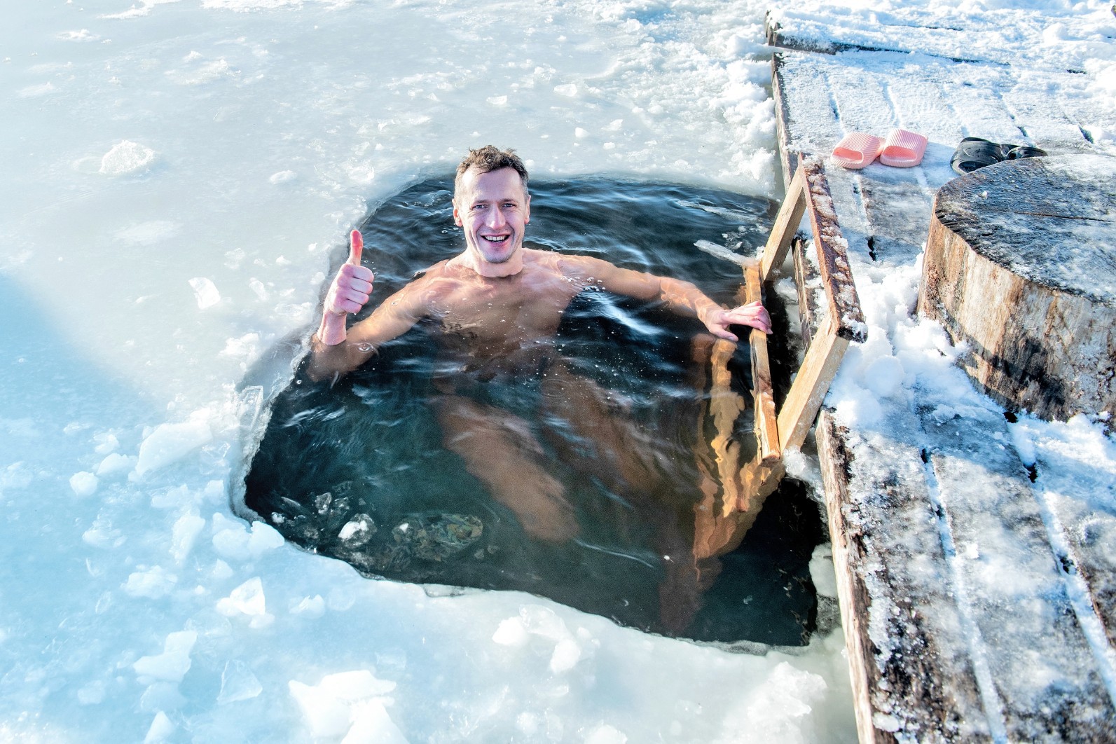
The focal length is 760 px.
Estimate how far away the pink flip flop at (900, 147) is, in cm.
377.5
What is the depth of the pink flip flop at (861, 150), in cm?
380.7
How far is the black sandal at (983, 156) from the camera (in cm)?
373.4
